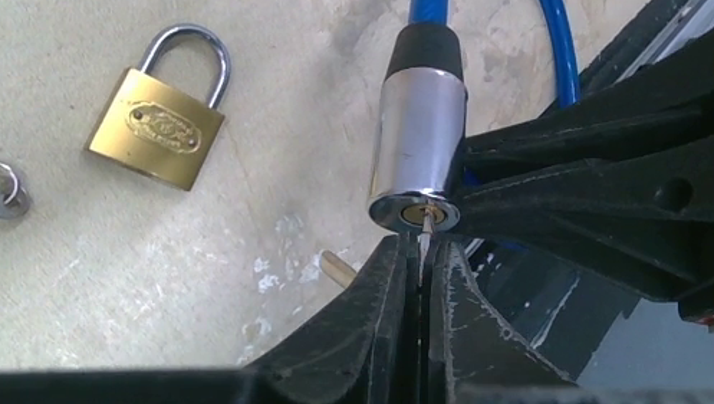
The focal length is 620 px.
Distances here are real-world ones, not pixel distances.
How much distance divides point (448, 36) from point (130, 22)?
120 mm

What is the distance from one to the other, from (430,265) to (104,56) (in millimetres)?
153

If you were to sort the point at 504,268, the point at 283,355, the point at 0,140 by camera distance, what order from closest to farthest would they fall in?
the point at 283,355
the point at 0,140
the point at 504,268

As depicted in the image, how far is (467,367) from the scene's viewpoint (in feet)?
0.24

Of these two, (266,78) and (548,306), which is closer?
(266,78)

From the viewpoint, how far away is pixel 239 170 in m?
0.25

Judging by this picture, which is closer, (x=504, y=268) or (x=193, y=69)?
(x=193, y=69)

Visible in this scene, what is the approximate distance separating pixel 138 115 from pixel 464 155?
11.4cm

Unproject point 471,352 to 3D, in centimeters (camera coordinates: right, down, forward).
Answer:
(1.5, 1.9, 8.0)

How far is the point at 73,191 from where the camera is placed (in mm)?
223

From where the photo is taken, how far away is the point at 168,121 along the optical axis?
22.5 cm

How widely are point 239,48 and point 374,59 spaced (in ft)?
0.22

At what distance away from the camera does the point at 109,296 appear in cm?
23.1

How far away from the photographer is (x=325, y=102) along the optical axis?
27.5cm

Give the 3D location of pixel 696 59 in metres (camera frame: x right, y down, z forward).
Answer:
(0.079, -0.033, 0.132)

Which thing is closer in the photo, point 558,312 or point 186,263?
point 186,263

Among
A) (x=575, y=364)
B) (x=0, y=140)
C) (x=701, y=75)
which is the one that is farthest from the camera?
(x=575, y=364)

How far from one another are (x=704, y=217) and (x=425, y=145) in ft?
0.22

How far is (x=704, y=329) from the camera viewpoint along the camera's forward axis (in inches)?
18.76

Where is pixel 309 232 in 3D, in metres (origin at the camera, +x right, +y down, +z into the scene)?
(-0.019, 0.013, 0.275)

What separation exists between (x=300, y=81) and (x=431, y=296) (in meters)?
0.18

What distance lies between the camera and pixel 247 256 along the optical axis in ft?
0.85

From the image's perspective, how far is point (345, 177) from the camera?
0.28m
